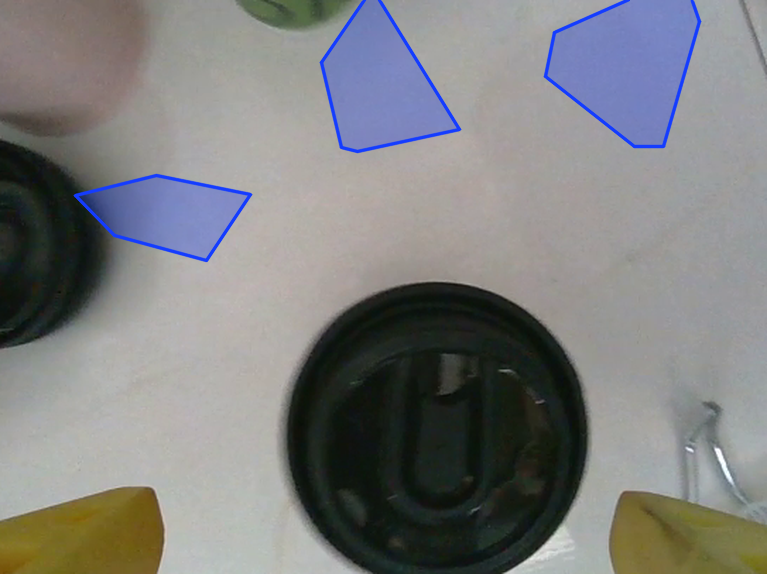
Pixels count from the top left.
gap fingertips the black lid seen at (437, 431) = 0.05 m
